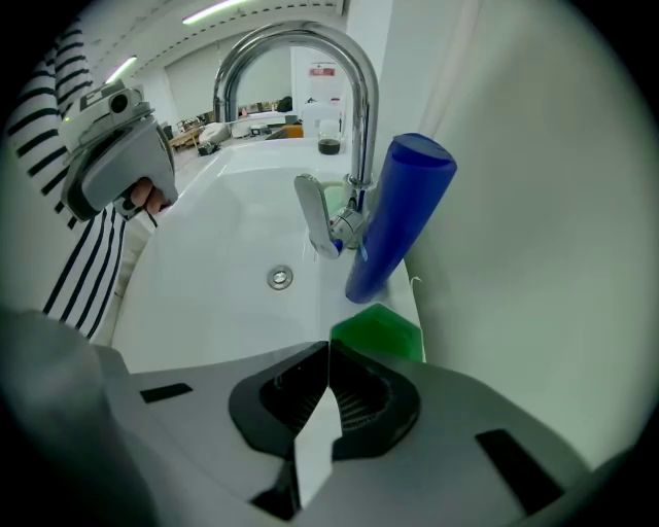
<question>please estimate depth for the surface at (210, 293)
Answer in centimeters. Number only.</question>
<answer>33.9</answer>
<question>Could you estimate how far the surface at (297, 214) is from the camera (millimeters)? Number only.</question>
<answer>471</answer>
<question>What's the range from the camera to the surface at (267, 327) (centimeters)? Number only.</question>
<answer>30.8</answer>
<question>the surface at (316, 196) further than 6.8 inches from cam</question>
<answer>no</answer>
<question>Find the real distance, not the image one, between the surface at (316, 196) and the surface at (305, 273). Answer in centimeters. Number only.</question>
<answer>26.8</answer>
